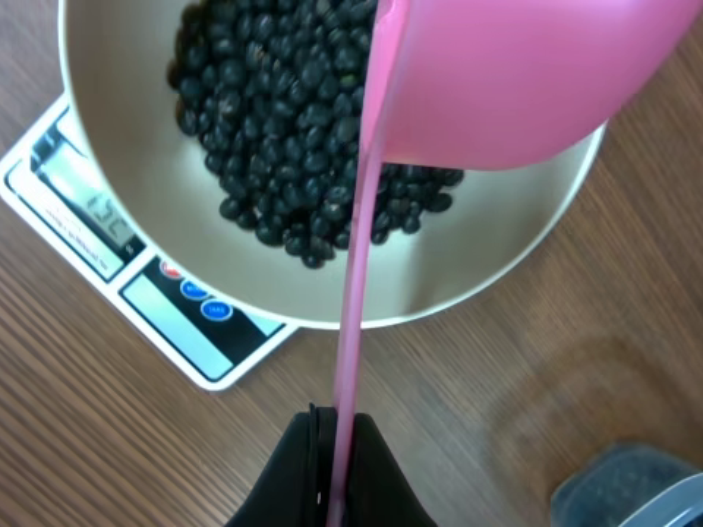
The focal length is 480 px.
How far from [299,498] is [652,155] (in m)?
0.28

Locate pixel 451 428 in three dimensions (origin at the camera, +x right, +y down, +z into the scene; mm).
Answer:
(59, 97, 283)

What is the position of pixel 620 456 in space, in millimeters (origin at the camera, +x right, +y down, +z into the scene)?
(156, 112, 280)

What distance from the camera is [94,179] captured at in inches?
8.53

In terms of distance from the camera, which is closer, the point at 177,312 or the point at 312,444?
the point at 312,444

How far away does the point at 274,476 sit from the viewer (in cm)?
6.6

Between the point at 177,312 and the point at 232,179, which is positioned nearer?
the point at 232,179

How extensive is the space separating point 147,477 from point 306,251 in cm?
17.5

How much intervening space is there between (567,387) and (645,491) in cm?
6.3

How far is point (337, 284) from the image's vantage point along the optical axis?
185 millimetres

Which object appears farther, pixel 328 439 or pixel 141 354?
pixel 141 354

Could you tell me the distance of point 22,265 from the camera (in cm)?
23.7

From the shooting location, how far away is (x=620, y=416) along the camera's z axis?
0.29 meters

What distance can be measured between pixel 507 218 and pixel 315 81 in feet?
0.28

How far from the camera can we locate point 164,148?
0.581 ft

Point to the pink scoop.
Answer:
(530,73)

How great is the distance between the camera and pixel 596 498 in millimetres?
268

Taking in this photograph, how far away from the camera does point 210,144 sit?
0.632ft
